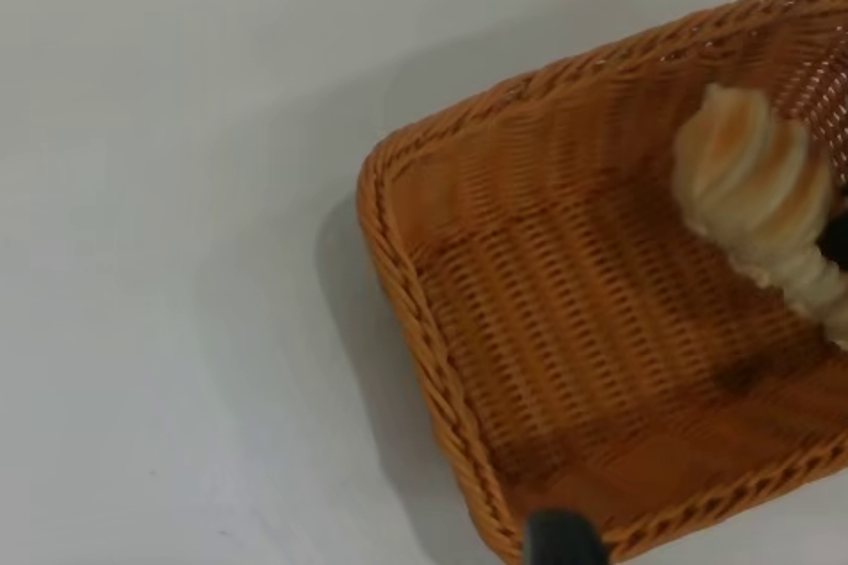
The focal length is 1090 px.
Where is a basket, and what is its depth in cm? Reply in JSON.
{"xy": [424, 309], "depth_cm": 45.2}
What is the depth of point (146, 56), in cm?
55.1
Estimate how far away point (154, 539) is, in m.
0.501
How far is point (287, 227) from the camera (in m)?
0.545
